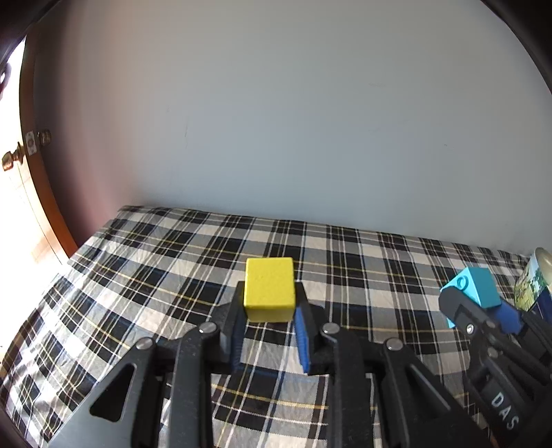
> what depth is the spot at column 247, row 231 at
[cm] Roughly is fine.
~30 centimetres
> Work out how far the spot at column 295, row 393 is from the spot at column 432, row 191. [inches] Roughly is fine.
~12 inches
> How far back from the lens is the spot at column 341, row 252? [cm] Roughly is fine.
~26 centimetres
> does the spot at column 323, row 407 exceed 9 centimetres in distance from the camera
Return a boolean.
true
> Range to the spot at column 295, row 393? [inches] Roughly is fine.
~5 inches
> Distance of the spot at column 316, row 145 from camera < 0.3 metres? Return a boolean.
true
